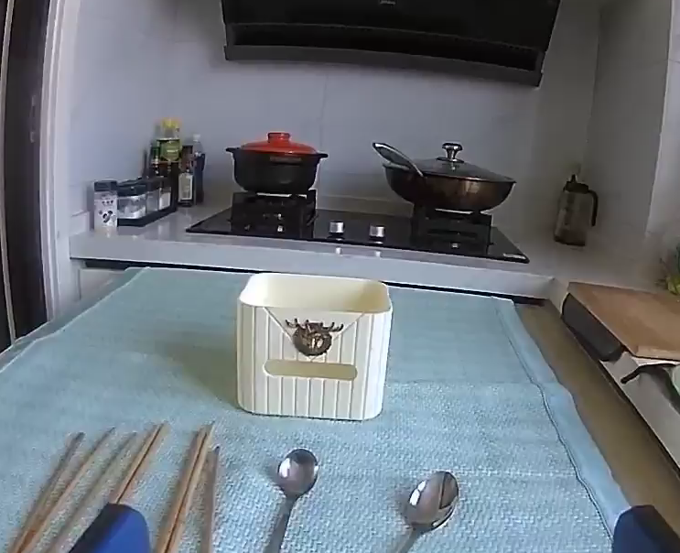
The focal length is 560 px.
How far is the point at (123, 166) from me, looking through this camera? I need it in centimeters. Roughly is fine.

138 centimeters.

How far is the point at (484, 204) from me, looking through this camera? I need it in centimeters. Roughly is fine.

127 centimeters.

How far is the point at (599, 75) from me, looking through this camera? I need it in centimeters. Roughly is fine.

145 centimeters.

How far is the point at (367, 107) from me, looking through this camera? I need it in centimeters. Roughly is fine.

158 centimeters.

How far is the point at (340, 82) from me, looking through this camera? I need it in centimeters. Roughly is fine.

157 centimeters.

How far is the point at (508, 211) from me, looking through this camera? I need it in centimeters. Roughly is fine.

160 centimeters.

